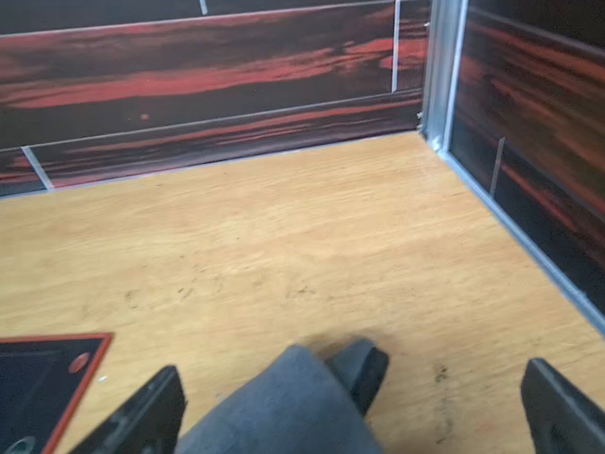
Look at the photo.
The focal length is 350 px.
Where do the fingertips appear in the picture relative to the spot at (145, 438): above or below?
above
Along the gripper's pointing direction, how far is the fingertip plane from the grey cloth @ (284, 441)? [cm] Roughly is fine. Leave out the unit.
3
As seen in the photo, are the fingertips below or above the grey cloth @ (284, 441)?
above
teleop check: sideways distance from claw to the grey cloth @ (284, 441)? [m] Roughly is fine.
left 0.03
